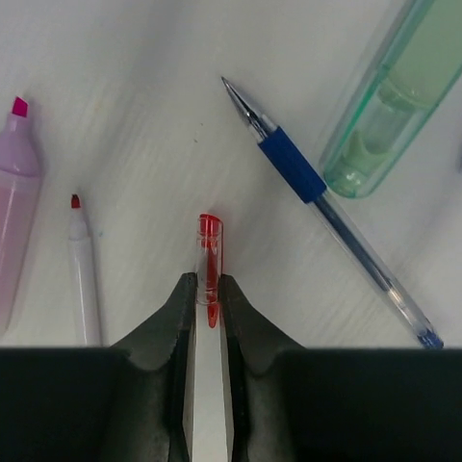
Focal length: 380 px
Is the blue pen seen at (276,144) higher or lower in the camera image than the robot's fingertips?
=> Higher
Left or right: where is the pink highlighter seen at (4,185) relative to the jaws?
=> left
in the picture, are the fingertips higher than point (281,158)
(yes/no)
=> No
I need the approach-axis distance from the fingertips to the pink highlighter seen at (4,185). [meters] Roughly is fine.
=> 0.02
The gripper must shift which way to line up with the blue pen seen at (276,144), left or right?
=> right
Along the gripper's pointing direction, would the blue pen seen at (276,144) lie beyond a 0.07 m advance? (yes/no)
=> No
